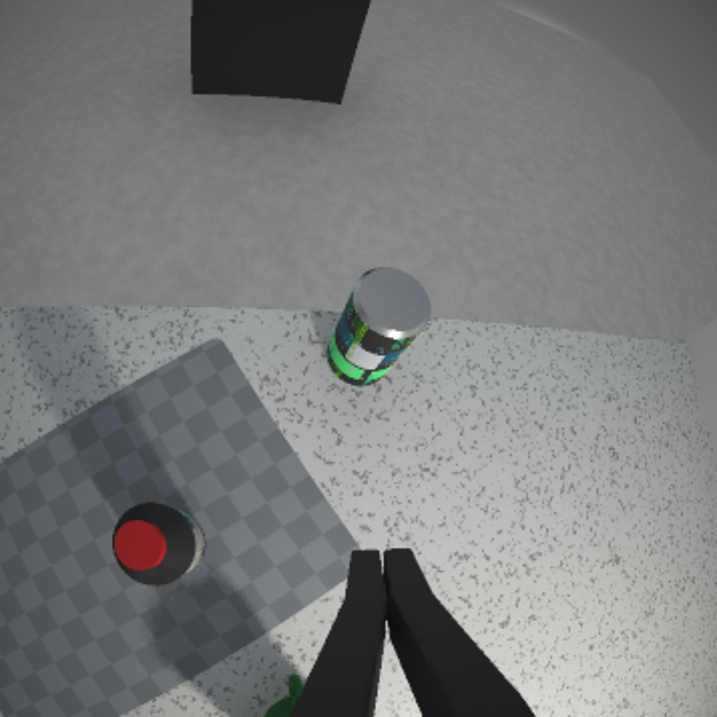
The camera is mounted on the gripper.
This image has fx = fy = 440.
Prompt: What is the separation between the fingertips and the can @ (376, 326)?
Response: Around 0.241 m

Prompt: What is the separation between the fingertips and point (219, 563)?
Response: Around 0.295 m

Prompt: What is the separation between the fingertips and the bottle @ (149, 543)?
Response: Around 0.177 m

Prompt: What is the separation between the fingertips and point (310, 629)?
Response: Around 0.300 m

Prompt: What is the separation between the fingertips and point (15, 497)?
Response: Around 0.393 m

